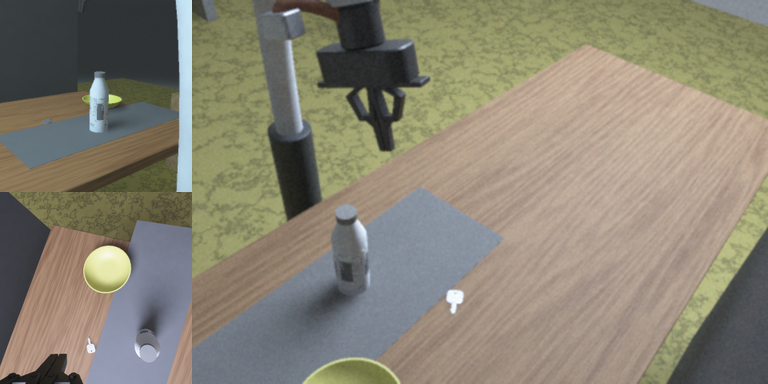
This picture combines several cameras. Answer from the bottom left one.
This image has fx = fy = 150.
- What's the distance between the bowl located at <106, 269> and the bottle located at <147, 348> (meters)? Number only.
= 0.276
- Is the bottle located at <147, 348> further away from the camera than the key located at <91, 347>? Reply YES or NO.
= NO
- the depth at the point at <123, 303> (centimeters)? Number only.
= 45.0
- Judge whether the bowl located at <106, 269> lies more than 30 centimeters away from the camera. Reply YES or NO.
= YES
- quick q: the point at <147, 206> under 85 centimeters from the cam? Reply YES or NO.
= NO
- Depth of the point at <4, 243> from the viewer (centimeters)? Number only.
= 50.7
